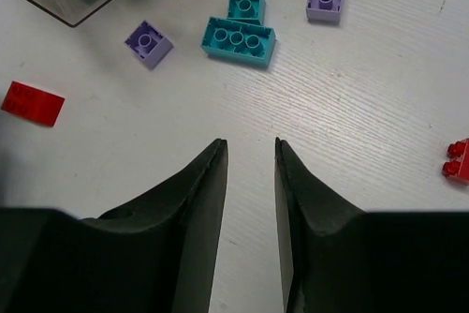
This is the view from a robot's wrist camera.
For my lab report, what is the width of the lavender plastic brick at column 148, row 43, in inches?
1.5 inches
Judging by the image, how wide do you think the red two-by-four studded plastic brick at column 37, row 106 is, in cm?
3.2 centimetres
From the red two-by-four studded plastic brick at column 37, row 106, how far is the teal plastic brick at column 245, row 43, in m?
0.221 metres
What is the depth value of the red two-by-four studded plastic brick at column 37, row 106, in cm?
36.6 centimetres
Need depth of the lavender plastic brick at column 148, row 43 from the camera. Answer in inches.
14.5 inches
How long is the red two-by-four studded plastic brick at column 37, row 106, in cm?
5.5 centimetres
